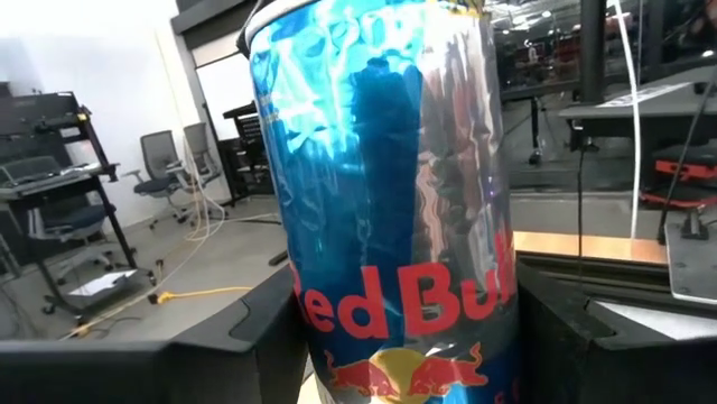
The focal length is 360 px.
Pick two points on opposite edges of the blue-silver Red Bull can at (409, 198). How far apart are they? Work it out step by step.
Actual size ~ 4.4 cm
Edge pixels: (280, 212), (508, 189)
Size in pixels = sqrt((508 - 280)**2 + (212 - 189)**2) = 229 px
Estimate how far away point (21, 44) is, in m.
3.224
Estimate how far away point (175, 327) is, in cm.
218.6
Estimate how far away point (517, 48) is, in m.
3.328
